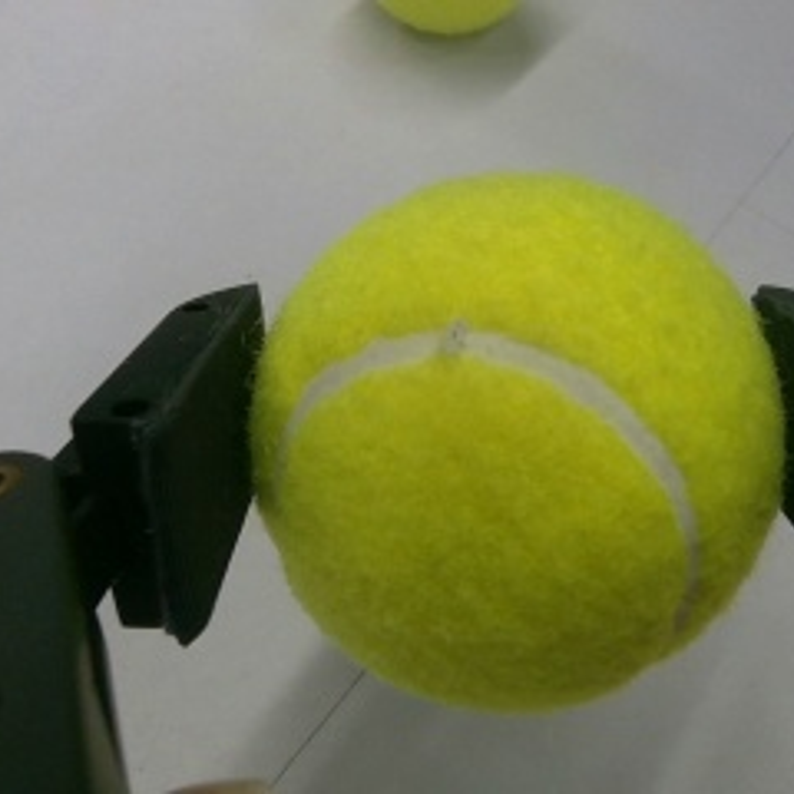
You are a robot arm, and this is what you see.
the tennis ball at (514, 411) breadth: 0.065 m
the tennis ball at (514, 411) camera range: 0.075 m
